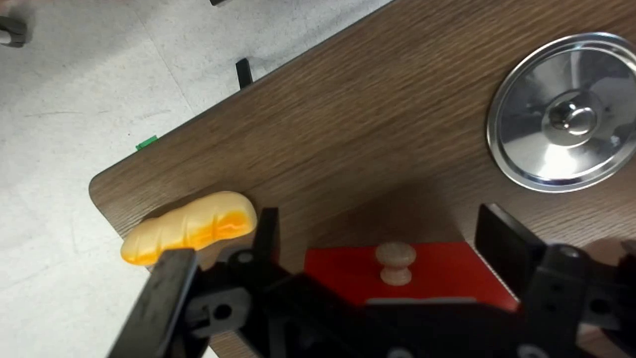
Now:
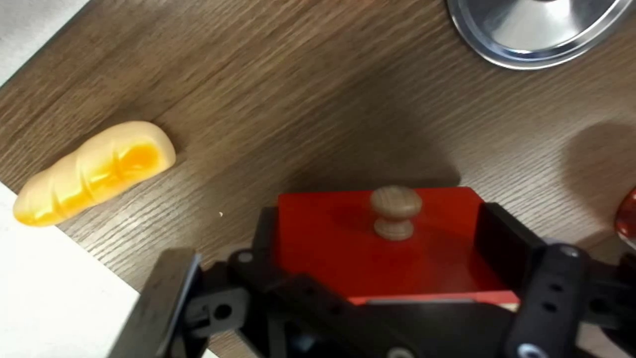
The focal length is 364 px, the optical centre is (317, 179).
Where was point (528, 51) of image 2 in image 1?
[546, 179]
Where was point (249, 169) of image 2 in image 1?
[312, 238]
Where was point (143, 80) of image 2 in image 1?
[243, 162]
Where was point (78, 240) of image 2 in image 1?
hidden
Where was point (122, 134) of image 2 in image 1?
[223, 202]
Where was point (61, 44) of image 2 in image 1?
[188, 130]
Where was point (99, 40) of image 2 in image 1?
[217, 130]
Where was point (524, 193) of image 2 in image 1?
hidden
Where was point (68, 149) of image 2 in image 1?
[174, 205]
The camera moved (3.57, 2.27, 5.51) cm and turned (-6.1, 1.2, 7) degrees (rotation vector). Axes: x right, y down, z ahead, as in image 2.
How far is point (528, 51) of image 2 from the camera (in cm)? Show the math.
In image 1: (546, 179)
Lens distortion: small
With the camera's turn undone = (546, 179) rotated by (6.1, -1.2, -7) degrees = (534, 113)
Shift in y = 113 - 51 = 62 px
Pixels from centre = 113 - 179 = -66 px
Depth = (focal length · move down - pixels from centre · move ahead) / shift = (364 · 2.27 - (-66) · 5.51) / 62 = (826.28 - (-363.66)) / 62 = 1189.94 / 62 = 19.2 cm
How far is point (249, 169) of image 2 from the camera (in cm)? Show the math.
In image 1: (312, 238)
Lens distortion: small
With the camera's turn undone = (312, 238) rotated by (6.1, -1.2, -7) degrees = (309, 199)
Shift in x = 309 - 249 = 60 px
Pixels from centre = 309 - 317 = -8 px
Depth = (focal length · move right - pixels from centre · move ahead) / shift = (364 · 3.57 - (-8) · 5.51) / 60 = (1299.48 - (-44.08)) / 60 = 1343.56 / 60 = 22.4 cm
